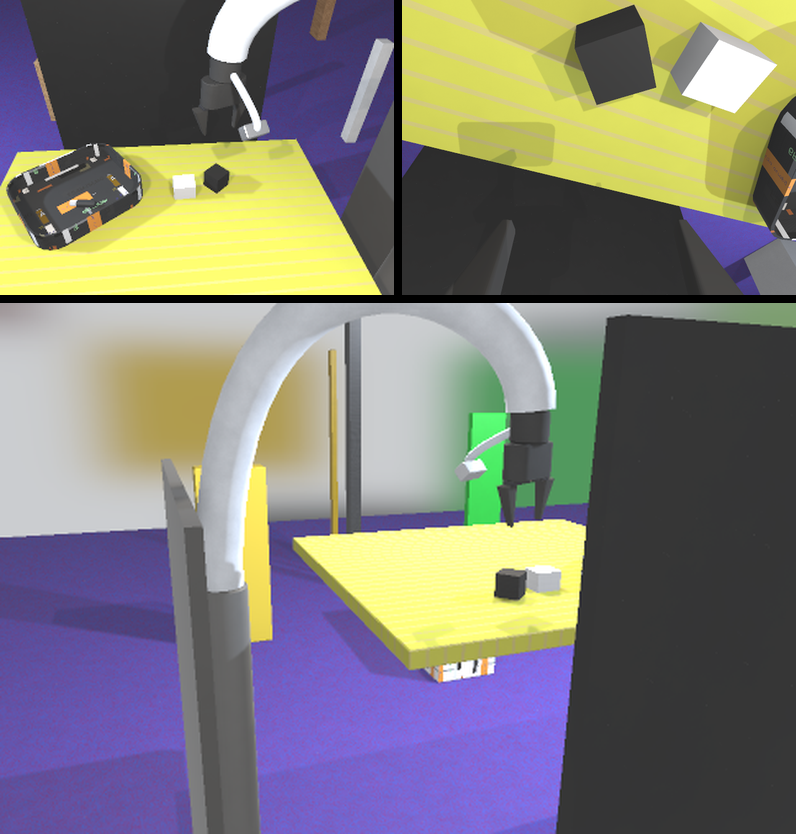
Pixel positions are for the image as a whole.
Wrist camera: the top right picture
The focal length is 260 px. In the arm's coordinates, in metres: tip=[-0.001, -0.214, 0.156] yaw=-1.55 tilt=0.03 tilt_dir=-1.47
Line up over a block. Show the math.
Block: pixel (719, 69)
Going straight down, the gripper lands at: (590, 80)
Error right in the image ≈ 0.087 m
Error up in the image ≈ 0.026 m
Image right, in the arm's axes = (cos(yaw), sin(yaw)) = (cos(-1.55), sin(-1.55)) = (0.021, -1.000)
Image up, in the arm's axes = (-sin(yaw), cos(yaw)) = (1.000, 0.021)
Move = error right × image right + error up × image up = 0.087 × (0.021, -1.000) + 0.026 × (1.000, 0.021) = (0.028, -0.086) m
Target = tip + move = (-0.001, -0.214) + (0.028, -0.086) = (0.027, -0.300) m
Distance to move = √(0.028² + (-0.086)²) = 0.090 m
Lined up to begin with (within 0.02 m)? 0.090 ≥ 0.02, so no
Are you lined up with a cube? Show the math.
Cube: pixel (615, 54)
Going straight down, the gripper lands at: (590, 80)
Error right in the image ≈ 0.015 m
Error up in the image ≈ 0.039 m
Image right, in the arm's axes = (cos(yaw), sin(yaw)) = (cos(-1.55), sin(-1.55)) = (0.021, -1.000)
Image up, in the arm's axes = (-sin(yaw), cos(yaw)) = (1.000, 0.021)
Move = error right × image right + error up × image up = 0.015 × (0.021, -1.000) + 0.039 × (1.000, 0.021) = (0.039, -0.014) m
Target = tip + move = (-0.001, -0.214) + (0.039, -0.014) = (0.038, -0.228) m
Distance to move = √(0.039² + (-0.014)²) = 0.041 m
Lined up (within 0.02 m)? 0.041 ≥ 0.02, so no
